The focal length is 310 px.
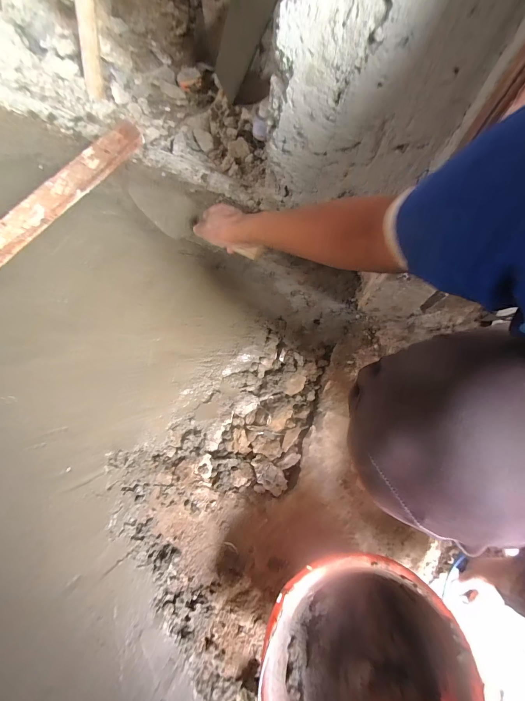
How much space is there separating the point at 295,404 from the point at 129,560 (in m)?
0.398

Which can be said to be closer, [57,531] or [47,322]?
[57,531]

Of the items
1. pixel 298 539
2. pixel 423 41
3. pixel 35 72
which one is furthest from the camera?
pixel 35 72

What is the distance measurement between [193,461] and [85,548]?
213mm

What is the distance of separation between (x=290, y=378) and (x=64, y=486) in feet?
1.489

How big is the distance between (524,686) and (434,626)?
338 mm

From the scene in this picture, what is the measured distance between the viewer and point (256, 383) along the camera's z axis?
25.89 inches

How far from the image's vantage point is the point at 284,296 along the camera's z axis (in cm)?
68.5

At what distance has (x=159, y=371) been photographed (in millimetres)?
610

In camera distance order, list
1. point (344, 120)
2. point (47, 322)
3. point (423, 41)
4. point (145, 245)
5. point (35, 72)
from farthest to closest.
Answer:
1. point (35, 72)
2. point (145, 245)
3. point (47, 322)
4. point (344, 120)
5. point (423, 41)

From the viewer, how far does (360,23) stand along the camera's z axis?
1.276 ft

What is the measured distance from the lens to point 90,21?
76.6cm

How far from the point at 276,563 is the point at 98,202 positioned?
0.848 metres

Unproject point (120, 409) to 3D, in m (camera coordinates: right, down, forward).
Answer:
(-0.268, 0.112, 0.579)

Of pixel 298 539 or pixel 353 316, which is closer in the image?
pixel 298 539

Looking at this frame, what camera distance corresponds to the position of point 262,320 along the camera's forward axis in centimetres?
67.1

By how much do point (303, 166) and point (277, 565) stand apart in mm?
728

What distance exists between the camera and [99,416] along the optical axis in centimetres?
57.3

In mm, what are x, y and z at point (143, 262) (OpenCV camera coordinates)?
(-270, -198, 696)

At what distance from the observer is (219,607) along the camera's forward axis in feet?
1.691

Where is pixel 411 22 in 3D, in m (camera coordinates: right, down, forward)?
(0.179, -0.394, 0.370)

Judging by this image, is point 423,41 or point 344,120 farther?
point 344,120

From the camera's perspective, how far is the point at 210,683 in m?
0.476
